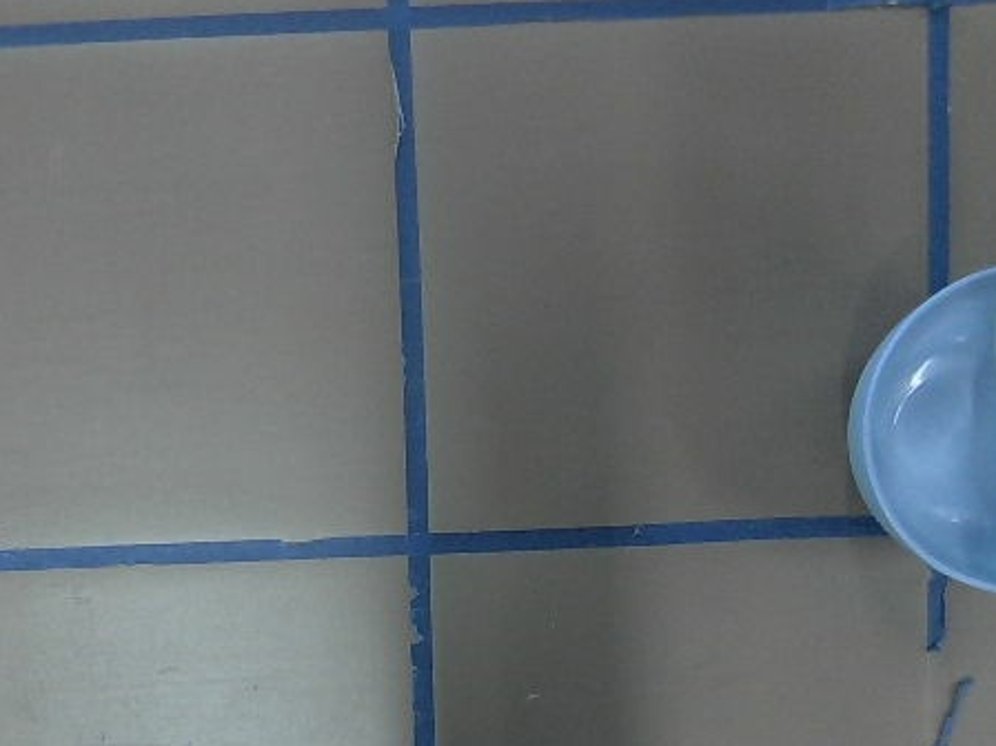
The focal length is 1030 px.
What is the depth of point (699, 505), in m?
0.48
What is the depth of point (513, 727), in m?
0.49
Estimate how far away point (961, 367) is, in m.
0.46
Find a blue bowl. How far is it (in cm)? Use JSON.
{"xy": [957, 482], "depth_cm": 46.7}
